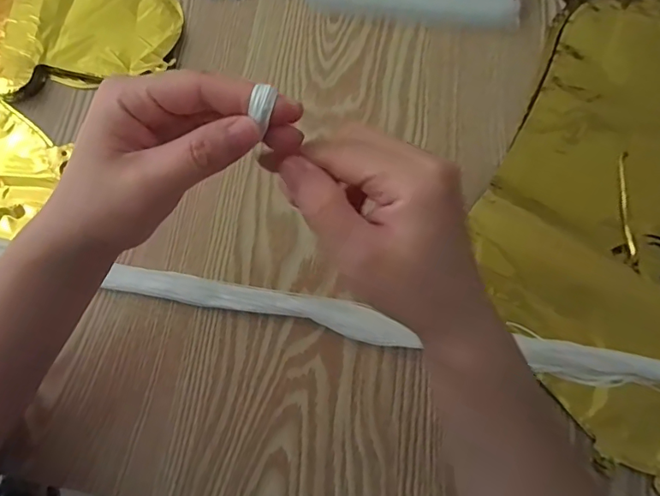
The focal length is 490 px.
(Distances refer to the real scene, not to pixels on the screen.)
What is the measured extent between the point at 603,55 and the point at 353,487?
448 millimetres

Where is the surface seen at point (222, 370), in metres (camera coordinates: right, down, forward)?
(-0.085, 0.094, 0.374)

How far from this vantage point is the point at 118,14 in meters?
0.432

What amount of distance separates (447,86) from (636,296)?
23.2 cm

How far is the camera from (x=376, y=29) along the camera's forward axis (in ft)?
1.566

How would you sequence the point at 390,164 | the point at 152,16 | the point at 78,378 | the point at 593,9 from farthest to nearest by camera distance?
the point at 593,9 > the point at 152,16 > the point at 78,378 > the point at 390,164

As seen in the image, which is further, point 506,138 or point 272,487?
point 506,138

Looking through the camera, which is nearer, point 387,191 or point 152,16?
point 387,191

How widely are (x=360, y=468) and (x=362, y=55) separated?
0.355 metres

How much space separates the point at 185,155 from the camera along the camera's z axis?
0.601ft

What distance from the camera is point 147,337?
0.370 metres

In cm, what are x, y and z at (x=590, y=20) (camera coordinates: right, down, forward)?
(24.6, -22.3, 51.4)

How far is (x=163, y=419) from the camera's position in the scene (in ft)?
1.172

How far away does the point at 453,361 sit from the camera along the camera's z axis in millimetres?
231

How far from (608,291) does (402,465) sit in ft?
0.699

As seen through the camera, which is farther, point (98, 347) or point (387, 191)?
point (98, 347)

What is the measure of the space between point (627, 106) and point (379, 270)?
40.1 cm

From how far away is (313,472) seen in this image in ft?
1.208

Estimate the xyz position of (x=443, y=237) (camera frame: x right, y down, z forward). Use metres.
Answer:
(0.042, -0.005, 0.200)

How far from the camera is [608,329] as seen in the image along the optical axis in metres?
0.429

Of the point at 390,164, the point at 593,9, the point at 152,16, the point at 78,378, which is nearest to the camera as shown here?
the point at 390,164

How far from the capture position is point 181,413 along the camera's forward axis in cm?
36.1

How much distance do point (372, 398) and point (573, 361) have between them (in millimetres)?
152
